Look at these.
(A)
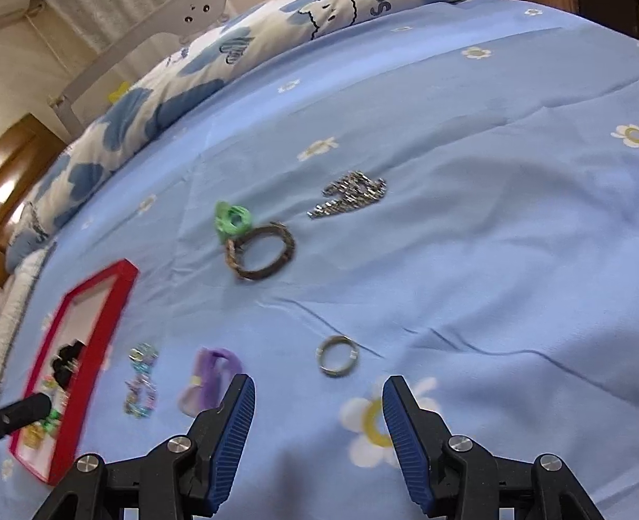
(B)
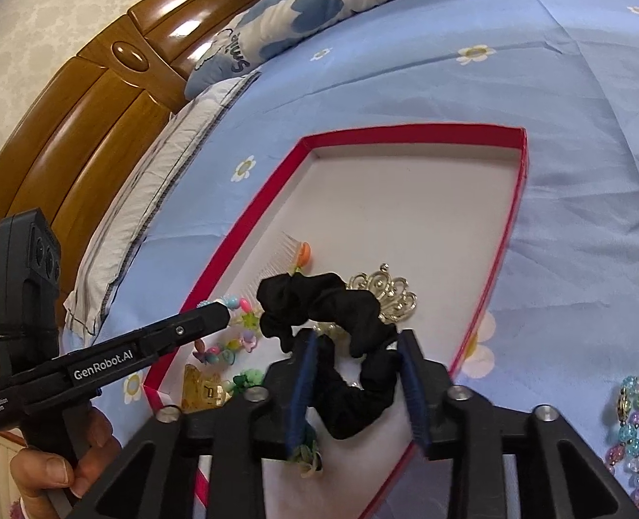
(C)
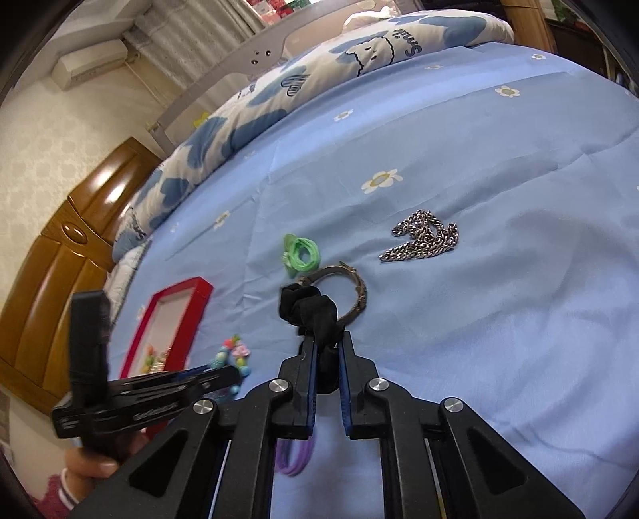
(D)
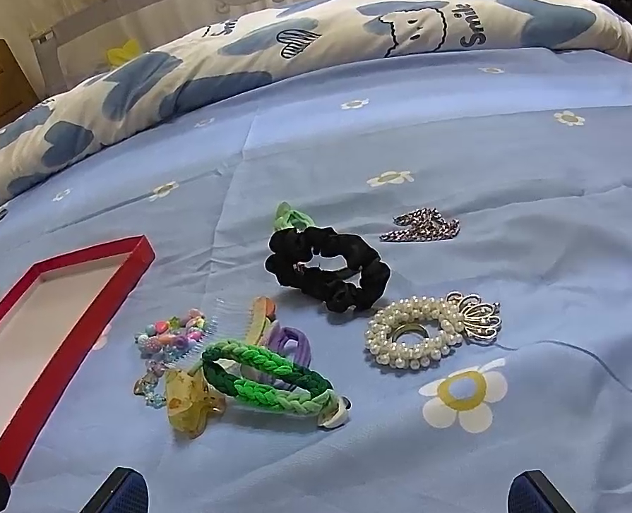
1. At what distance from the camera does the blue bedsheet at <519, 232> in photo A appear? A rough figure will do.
18 centimetres
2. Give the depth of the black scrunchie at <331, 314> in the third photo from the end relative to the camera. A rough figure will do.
13 centimetres
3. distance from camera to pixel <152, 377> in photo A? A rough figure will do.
23 centimetres
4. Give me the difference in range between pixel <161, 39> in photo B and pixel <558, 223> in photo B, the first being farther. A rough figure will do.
68 centimetres
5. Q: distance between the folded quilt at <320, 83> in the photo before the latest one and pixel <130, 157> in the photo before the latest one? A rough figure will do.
144 centimetres
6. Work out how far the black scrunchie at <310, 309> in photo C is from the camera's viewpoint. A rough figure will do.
12 centimetres
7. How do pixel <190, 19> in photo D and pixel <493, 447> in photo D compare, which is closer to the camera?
Pixel <493, 447> in photo D
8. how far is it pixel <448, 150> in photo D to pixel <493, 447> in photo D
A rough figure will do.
39 centimetres
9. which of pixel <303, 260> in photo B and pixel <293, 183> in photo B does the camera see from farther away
Pixel <293, 183> in photo B
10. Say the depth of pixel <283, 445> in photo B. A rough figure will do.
7 centimetres
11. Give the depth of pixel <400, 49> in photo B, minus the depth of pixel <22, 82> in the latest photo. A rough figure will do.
-116 centimetres
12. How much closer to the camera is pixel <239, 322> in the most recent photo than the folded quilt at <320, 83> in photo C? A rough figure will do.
26 centimetres
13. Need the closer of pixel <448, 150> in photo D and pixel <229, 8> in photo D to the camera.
Pixel <448, 150> in photo D
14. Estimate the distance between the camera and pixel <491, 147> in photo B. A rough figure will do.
16 centimetres
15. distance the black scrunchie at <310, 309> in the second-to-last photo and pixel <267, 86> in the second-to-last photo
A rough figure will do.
85 centimetres
